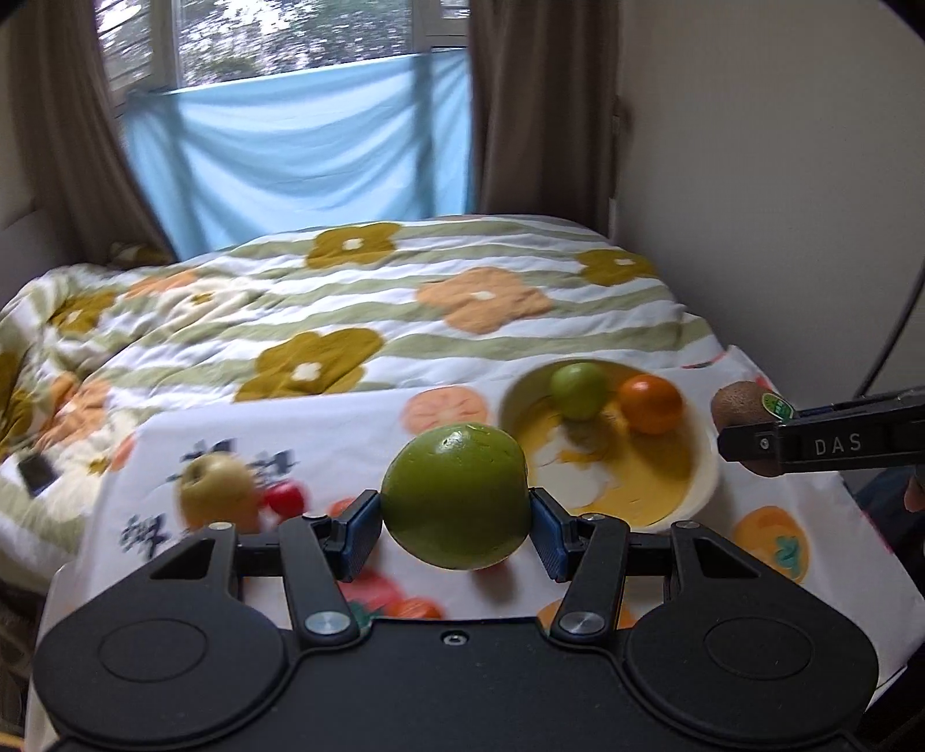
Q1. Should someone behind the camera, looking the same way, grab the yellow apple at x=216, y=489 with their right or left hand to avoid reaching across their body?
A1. left

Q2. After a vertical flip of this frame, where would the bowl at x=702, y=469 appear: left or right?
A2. right

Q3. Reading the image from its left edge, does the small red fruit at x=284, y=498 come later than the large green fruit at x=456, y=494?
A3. no

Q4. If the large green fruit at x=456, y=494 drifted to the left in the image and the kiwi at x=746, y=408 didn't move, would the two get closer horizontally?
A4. no

